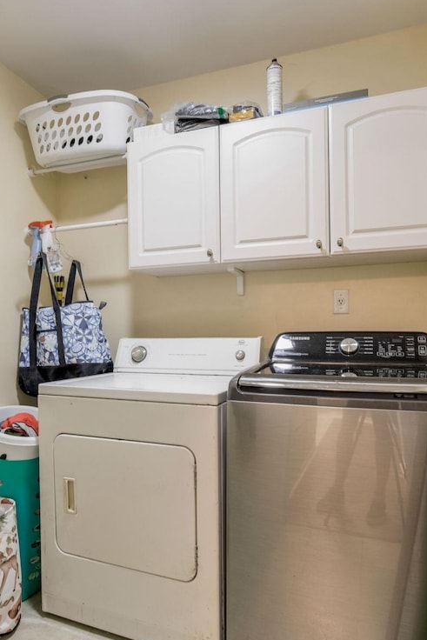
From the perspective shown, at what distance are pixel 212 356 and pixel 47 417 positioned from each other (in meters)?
0.76

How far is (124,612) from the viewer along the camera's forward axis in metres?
1.46

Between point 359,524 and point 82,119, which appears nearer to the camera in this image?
point 359,524

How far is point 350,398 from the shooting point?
3.95 feet

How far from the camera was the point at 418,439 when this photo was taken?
1.14 metres

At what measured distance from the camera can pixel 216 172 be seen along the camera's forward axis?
1.87 m

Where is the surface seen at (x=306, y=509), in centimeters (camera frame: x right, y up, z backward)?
(27, -56, -123)

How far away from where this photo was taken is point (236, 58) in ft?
7.17

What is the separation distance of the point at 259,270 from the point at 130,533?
1.32 meters

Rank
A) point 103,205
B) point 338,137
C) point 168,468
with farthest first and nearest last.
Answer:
point 103,205, point 338,137, point 168,468

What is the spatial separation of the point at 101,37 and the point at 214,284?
127 cm

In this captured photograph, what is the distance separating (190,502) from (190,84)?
2.11m

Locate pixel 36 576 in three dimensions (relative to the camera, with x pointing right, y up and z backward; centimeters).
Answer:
(-77, -112, -175)

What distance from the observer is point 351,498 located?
1.19 metres

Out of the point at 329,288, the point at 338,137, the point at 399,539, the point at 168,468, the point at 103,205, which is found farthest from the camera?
the point at 103,205

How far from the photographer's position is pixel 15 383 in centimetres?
219

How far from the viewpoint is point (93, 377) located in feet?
6.32

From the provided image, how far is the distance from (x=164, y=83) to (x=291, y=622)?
8.36 feet

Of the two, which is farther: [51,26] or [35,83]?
[35,83]

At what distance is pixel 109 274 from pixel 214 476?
1.46 meters

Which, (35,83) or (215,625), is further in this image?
(35,83)

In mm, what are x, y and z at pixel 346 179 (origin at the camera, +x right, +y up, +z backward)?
(520, 548, -1698)

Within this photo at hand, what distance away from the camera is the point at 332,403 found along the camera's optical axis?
1.21 meters
